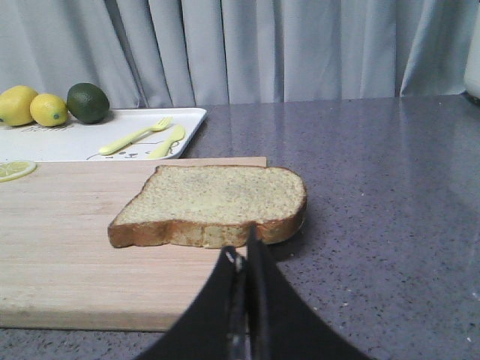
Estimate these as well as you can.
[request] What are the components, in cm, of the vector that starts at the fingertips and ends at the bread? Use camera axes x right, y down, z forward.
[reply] (-2.1, -0.6, 16.8)
